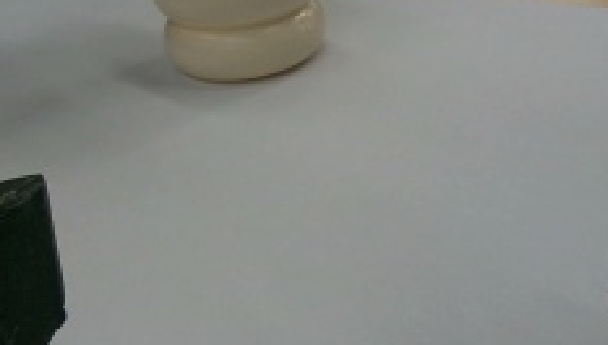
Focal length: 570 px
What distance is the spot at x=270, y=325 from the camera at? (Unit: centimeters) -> 18.2
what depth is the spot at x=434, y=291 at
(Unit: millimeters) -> 187
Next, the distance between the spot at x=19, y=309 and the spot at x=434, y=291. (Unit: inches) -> 5.5
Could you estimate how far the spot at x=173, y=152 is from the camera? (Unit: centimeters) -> 28.2
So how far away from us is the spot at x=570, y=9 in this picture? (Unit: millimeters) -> 390
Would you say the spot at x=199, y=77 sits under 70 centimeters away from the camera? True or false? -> True
